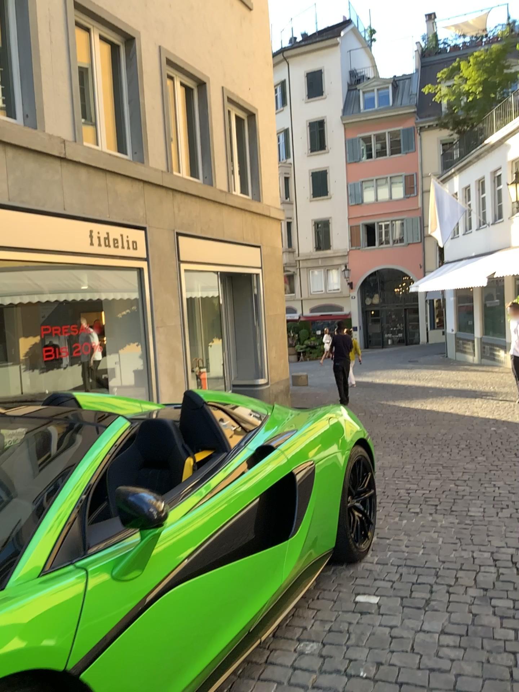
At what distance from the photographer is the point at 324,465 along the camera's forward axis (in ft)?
9.71

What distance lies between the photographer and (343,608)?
283 centimetres

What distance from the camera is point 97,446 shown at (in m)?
1.98

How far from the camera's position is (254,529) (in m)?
2.35

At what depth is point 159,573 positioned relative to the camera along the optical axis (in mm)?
1764

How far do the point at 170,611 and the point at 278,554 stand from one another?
0.79 m

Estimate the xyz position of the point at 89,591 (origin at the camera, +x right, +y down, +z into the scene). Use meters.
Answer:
(-0.45, 0.68, 1.53)

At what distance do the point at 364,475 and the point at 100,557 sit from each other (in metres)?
2.45

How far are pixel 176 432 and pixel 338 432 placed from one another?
0.96m

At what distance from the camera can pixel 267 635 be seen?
2.59 m

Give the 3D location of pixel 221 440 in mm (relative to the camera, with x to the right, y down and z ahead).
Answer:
(-172, 478, 2695)

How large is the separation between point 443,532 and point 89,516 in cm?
275

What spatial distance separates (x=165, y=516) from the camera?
1.97m

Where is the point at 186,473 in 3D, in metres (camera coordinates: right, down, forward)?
(-0.32, 0.60, 2.57)

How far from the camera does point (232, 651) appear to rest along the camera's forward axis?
7.32 ft

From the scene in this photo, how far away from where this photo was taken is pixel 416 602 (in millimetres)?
2832
